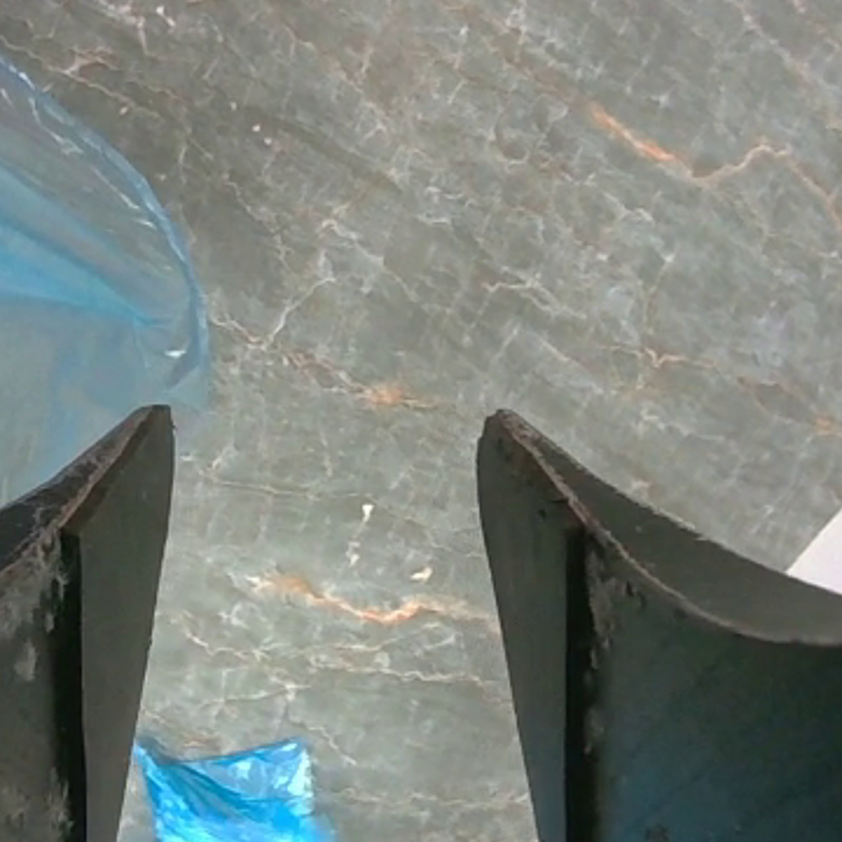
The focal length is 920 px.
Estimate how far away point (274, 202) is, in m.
0.398
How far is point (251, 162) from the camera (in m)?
0.392
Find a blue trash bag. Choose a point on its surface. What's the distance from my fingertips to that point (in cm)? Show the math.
Where the fingertips would meet: at (322, 427), depth ≈ 14.9 cm
Blue trash bag: at (237, 817), depth ≈ 43.1 cm
Ahead = object depth − fingertip depth = 43.1 − 14.9 = 28.2 cm
Right of the fingertips ≈ -4.4 cm
Down from the fingertips ≈ 21.8 cm
Distance = √(ahead² + right² + down²) = √(28.2² + (-4.4)² + 21.8²) = 35.9 cm
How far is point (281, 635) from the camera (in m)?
0.437
